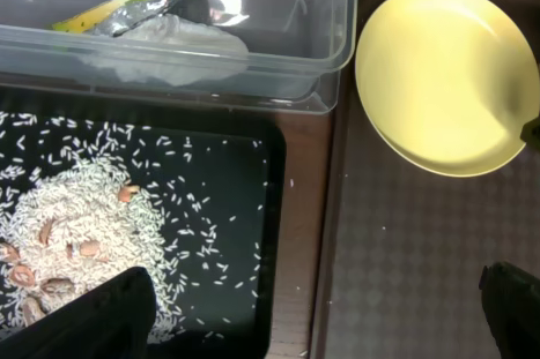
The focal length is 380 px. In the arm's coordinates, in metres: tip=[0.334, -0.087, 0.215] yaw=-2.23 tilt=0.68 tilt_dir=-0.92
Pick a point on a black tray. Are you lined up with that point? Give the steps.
Black tray: pixel (234, 172)
Going straight down, the gripper lands at: (258, 243)
Offset right in the picture ≈ -0.022 m
Offset up in the picture ≈ 0.058 m
Picture right, in the arm's axes = (cos(yaw), sin(yaw)) = (cos(-2.23), sin(-2.23)) = (-0.612, -0.790)
Picture up, in the arm's axes = (-sin(yaw), cos(yaw)) = (0.790, -0.612)
Move = offset right × picture right + offset up × picture up = -0.022 × (-0.612, -0.790) + 0.058 × (0.790, -0.612) = (0.059, -0.018) m
New position = tip + move = (0.334, -0.087) + (0.059, -0.018) = (0.393, -0.105) m
Length of the move = √(0.059² + (-0.018)²) = 0.062 m
Lined up (within 0.02 m)? 0.062 ≥ 0.02, so no
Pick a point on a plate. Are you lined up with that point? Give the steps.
Plate: pixel (449, 81)
Going straight down, the gripper lands at: (258, 243)
Offset right in the picture ≈ 0.177 m
Offset up in the picture ≈ 0.154 m
Picture right, in the arm's axes = (cos(yaw), sin(yaw)) = (cos(-2.23), sin(-2.23)) = (-0.612, -0.790)
Picture up, in the arm's axes = (-sin(yaw), cos(yaw)) = (0.790, -0.612)
Move = offset right × picture right + offset up × picture up = 0.177 × (-0.612, -0.790) + 0.154 × (0.790, -0.612) = (0.013, -0.234) m
New position = tip + move = (0.334, -0.087) + (0.013, -0.234) = (0.347, -0.321) m
Length of the move = √(0.013² + (-0.234)²) = 0.234 m
Lined up (within 0.02 m)? 0.234 ≥ 0.02, so no
